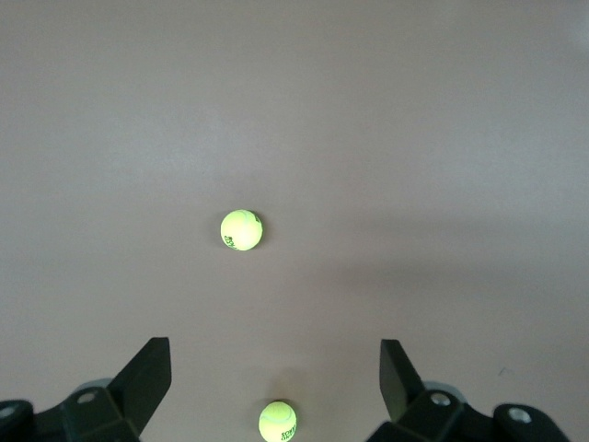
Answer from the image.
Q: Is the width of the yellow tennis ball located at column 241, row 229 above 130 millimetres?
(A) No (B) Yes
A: A
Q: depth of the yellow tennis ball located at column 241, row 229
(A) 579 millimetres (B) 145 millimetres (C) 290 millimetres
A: A
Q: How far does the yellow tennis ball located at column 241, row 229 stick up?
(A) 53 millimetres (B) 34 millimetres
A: A
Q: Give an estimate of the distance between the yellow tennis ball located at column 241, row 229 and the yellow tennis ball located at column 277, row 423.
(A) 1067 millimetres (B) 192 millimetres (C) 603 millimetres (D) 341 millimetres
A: D
